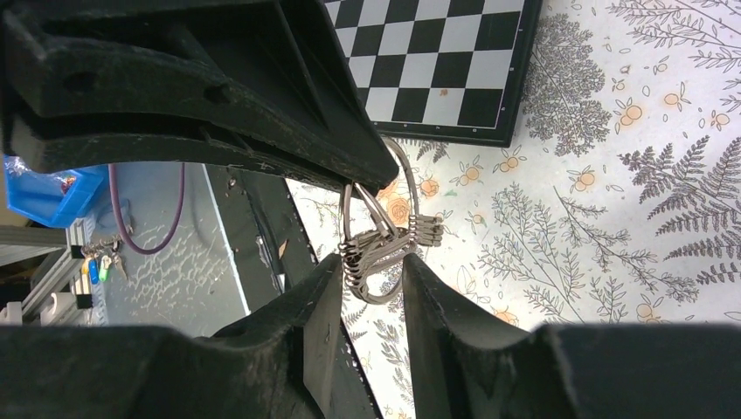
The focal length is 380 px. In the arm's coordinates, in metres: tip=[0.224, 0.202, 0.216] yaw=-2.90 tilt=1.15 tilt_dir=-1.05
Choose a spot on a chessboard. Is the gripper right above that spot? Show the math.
Chessboard: pixel (436, 51)
Spot straight below the gripper: (503, 274)
Offset right in the picture ≈ -0.042 m
Offset up in the picture ≈ 0.214 m
Picture right, in the arm's axes = (cos(yaw), sin(yaw)) = (cos(-2.90), sin(-2.90)) = (-0.971, -0.239)
Picture up, in the arm's axes = (-sin(yaw), cos(yaw)) = (0.239, -0.971)
Move = offset right · picture right + offset up · picture up = -0.042 · (-0.971, -0.239) + 0.214 · (0.239, -0.971) = (0.092, -0.198) m
Goal = tip + move = (0.224, 0.202) + (0.092, -0.198) = (0.316, 0.004) m
Length of the move = √(0.092² + (-0.198)²) = 0.218 m
Lined up (within 0.02 m)? 0.218 ≥ 0.02, so no
